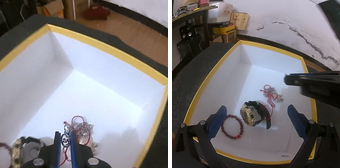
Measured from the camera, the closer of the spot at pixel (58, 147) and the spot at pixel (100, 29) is the spot at pixel (58, 147).
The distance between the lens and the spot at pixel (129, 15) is 52.0 in.
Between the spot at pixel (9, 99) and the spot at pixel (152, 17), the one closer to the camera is the spot at pixel (9, 99).
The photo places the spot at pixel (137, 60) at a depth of 7.4 in.
